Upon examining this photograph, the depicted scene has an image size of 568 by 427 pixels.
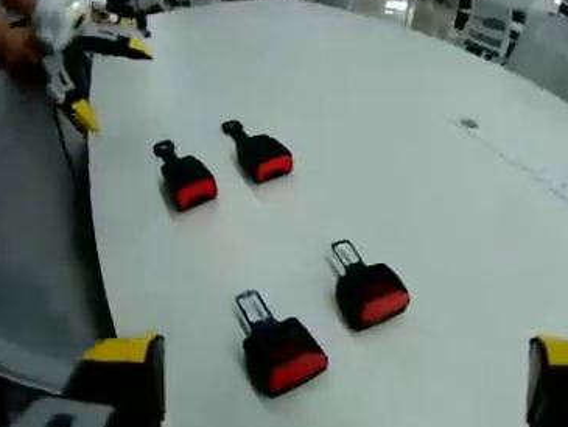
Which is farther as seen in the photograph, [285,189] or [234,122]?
[234,122]

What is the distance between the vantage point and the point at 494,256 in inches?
10.37

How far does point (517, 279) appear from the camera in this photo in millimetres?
245

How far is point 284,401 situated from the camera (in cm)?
21.0

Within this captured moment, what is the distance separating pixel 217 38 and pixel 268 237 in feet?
1.652

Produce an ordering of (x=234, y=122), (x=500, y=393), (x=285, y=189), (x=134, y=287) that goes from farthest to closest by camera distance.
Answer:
(x=234, y=122) > (x=285, y=189) > (x=134, y=287) > (x=500, y=393)

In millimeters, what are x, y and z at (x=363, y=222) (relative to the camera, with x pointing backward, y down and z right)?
(-300, 8, 73)

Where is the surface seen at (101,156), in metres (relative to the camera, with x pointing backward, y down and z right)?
(-0.389, -0.071, -0.246)

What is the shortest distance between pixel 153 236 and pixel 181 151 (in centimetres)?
12.0

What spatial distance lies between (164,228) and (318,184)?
0.161m

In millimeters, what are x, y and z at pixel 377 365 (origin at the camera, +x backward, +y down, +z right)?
(-220, 114, 66)

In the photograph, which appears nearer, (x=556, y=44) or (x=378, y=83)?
(x=378, y=83)

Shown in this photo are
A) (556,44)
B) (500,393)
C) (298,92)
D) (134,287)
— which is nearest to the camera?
(500,393)

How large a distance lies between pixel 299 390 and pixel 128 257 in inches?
7.72

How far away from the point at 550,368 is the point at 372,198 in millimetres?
274

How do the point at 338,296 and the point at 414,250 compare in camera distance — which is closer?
the point at 338,296

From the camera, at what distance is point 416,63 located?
49.7 cm

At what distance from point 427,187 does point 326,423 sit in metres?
0.246

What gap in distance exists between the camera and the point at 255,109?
0.422m

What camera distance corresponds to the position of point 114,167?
0.373 m

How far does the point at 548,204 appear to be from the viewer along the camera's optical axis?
292mm

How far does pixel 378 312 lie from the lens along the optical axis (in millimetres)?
226

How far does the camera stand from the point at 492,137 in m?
0.365
